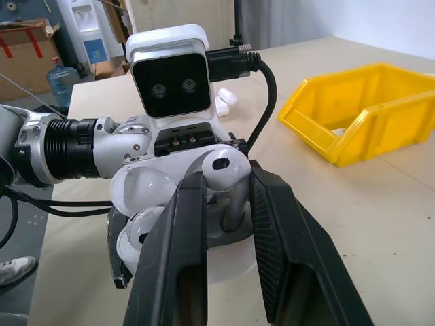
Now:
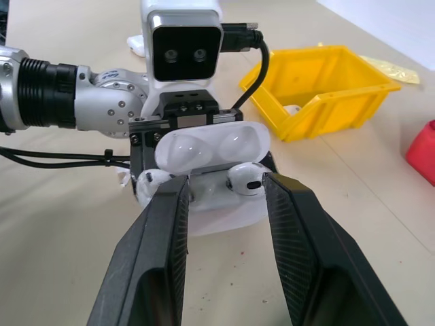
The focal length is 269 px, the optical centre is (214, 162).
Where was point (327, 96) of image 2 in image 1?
[377, 107]
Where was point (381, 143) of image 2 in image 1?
out of view
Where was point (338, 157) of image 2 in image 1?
[407, 175]
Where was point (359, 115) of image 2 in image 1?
[421, 127]
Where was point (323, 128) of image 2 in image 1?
[380, 146]
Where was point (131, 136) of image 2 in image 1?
moved
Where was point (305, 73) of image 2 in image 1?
[346, 96]
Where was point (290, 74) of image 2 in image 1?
[329, 99]
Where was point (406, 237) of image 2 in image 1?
out of view
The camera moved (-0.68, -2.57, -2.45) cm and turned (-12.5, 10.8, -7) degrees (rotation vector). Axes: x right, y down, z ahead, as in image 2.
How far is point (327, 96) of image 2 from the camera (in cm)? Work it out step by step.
In image 1: (377, 107)
Lens distortion: small
With the camera's turn undone = (377, 107) rotated by (12.5, -10.8, 7) degrees = (330, 68)
Disparity in y = 68 - 96 = -28 px
Pixels from centre = 68 - 162 = -94 px
Depth = (focal length * move down - pixels from centre * move ahead) / disparity = (269 * (-2.57) - (-94) * (-2.45)) / (-28) = (-691.33 - 230.3) / (-28) = -921.63 / (-28) = 32.9 cm
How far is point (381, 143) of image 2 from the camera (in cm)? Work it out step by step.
In image 1: out of view, so can't triangulate
Estimated depth ~ 41.5 cm
